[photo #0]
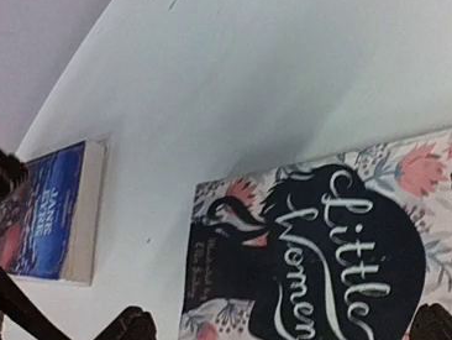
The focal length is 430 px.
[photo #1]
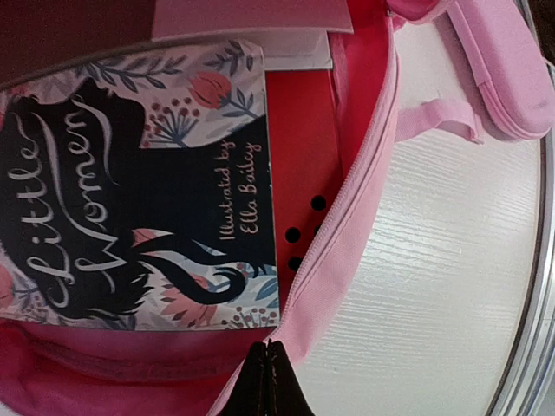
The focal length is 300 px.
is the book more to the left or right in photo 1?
left
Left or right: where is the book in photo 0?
right
